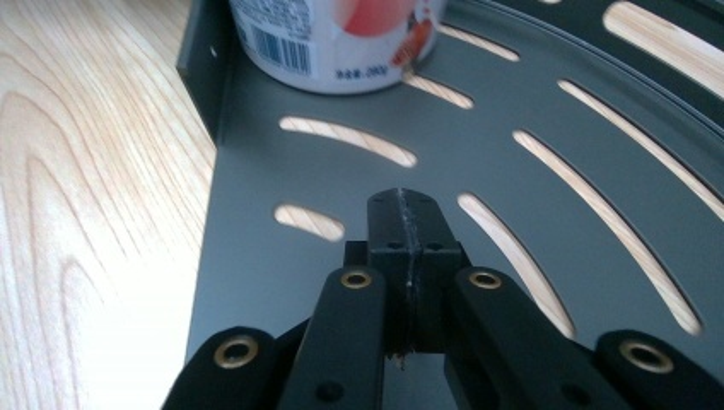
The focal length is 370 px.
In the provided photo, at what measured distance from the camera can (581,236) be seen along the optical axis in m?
0.13

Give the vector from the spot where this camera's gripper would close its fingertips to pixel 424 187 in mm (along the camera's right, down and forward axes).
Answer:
(14, -13, 22)

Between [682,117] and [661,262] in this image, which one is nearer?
[661,262]

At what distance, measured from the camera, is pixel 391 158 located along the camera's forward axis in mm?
141

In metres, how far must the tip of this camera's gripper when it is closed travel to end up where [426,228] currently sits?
0.03

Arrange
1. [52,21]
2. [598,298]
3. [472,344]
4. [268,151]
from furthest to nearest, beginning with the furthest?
1. [52,21]
2. [268,151]
3. [598,298]
4. [472,344]

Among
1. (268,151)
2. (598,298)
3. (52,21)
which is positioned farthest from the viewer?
(52,21)

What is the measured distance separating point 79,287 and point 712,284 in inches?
7.98

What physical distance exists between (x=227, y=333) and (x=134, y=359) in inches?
2.63

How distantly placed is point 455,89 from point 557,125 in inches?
1.74

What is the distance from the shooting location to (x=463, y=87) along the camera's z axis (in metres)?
0.16

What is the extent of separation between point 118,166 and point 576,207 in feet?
0.55

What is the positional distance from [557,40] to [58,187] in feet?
0.71

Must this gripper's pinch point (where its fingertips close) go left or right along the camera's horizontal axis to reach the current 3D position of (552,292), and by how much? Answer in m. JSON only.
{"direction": "right", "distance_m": 0.052}

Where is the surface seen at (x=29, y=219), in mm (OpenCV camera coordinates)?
(-113, 5, 126)

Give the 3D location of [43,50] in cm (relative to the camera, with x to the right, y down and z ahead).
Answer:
(-14.3, -6.9, 16.6)

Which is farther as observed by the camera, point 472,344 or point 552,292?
point 552,292

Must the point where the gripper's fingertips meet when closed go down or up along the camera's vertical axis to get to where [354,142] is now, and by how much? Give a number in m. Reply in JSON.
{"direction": "up", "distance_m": 0.030}

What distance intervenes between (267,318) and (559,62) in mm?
164

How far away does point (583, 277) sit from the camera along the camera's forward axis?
0.12 metres

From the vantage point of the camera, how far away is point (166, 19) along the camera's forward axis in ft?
0.59

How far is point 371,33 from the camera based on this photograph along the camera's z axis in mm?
124

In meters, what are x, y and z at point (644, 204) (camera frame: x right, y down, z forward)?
(0.103, 0.000, 0.134)

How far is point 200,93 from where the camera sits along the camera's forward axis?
0.12 meters

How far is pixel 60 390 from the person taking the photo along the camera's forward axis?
0.10 metres

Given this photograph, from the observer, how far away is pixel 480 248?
0.12 metres

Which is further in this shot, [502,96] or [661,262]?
[502,96]
